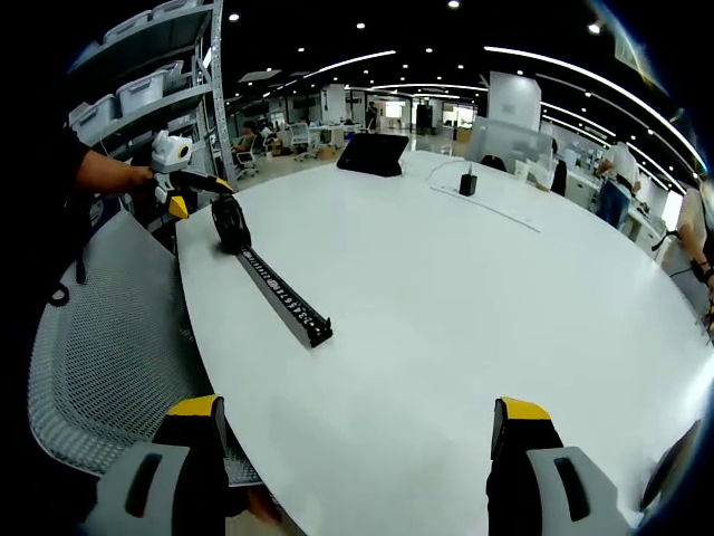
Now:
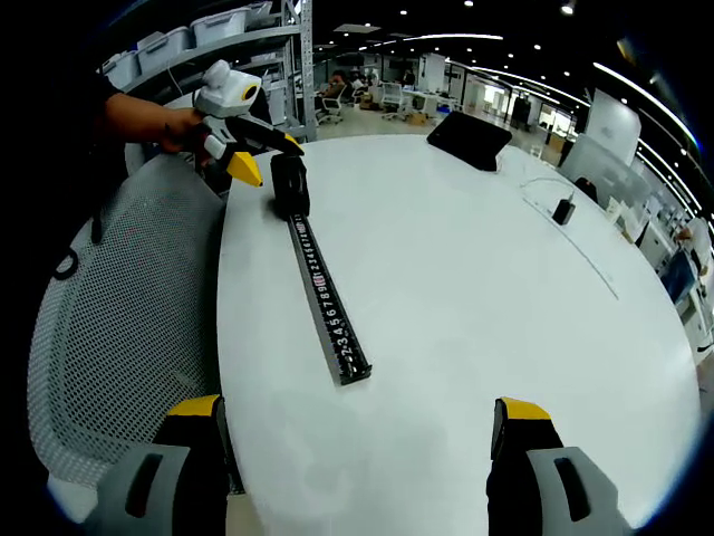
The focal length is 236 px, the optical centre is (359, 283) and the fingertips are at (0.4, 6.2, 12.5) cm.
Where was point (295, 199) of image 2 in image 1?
[237, 235]
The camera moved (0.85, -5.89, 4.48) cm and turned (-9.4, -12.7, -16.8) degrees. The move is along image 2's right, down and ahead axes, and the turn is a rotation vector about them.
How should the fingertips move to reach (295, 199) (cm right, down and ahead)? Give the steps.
Same point in image 1: (237, 235)
Lens distortion: too large to triangulate
Depth ≈ 29.2 cm
Right of the camera ≈ -8.5 cm
Down from the camera ≈ -11.2 cm
Offset = (right, down, depth) - fingertips = (-8.5, -11.2, 29.2) - (0.4, 6.2, 12.5) = (-8.9, -17.4, 16.7) cm
Is that point where the fingertips would close? no
